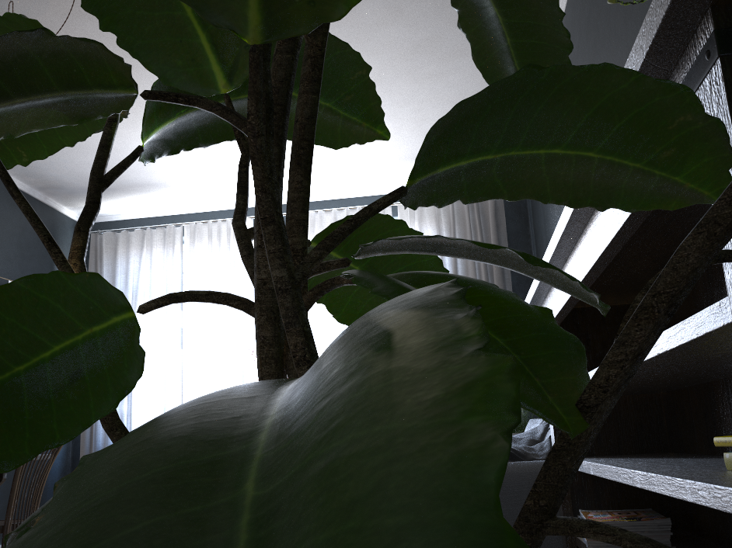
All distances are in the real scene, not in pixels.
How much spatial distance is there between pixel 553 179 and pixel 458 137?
103mm

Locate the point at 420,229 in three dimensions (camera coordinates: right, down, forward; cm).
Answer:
(48, -39, 607)

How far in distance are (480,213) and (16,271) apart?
156 inches

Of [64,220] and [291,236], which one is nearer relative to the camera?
[291,236]

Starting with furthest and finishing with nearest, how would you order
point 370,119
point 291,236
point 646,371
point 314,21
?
1. point 646,371
2. point 370,119
3. point 291,236
4. point 314,21

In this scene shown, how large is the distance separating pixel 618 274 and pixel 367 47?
8.69 feet

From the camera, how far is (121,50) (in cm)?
404

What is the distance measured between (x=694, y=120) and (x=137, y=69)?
14.2ft

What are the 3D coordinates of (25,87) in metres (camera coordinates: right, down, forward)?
(-0.18, -0.10, 0.37)

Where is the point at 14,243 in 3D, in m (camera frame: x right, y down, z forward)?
(-2.92, -0.25, 5.72)

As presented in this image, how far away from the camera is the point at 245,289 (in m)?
6.17

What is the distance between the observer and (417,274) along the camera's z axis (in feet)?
1.26

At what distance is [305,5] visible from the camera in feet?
0.96

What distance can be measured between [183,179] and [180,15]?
225 inches

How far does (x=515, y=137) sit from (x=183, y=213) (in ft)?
21.4

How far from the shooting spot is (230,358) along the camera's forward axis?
6.03 metres

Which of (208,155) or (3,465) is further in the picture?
(208,155)

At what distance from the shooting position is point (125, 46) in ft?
1.66

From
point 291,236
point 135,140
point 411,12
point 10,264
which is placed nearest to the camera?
point 291,236

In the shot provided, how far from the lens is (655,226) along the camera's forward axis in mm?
1533

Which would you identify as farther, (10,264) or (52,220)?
(52,220)

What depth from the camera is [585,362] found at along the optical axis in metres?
0.33

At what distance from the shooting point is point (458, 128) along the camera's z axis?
0.38m
